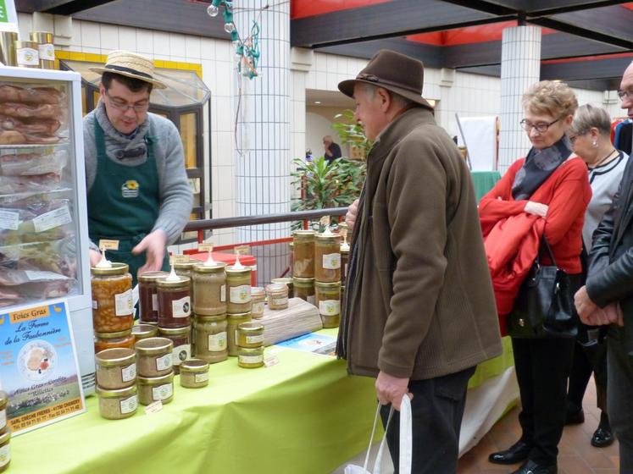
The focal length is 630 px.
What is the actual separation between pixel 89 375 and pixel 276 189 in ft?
13.5

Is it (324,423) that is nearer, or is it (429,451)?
(429,451)

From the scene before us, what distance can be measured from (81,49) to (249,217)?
432 centimetres

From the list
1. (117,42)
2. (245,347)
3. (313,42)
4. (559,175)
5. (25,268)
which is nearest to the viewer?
(25,268)

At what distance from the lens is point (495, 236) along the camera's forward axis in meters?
2.84

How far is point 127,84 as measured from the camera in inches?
92.0

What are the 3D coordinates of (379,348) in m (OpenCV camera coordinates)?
(0.19, 0.34, 1.91)

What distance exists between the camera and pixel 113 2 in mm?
6945

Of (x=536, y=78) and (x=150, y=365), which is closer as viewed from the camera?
(x=150, y=365)

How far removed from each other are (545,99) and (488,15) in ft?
16.3

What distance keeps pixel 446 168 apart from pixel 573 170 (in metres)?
1.19

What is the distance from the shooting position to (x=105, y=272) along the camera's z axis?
1.93 meters

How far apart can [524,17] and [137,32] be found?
444cm

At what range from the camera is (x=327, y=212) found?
13.1ft

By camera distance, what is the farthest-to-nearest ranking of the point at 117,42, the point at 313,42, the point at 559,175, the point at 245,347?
the point at 313,42 → the point at 117,42 → the point at 559,175 → the point at 245,347

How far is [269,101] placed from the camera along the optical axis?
18.4ft

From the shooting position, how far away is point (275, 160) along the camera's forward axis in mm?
5812

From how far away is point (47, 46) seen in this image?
1.82 m

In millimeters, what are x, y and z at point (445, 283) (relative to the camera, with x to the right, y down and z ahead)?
(375, 137, 1835)

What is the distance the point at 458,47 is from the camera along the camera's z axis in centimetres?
1073

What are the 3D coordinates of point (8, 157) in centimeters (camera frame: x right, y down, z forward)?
(-87, -22, 177)

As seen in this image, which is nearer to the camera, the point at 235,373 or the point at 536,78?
the point at 235,373

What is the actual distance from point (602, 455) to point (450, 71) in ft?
29.5
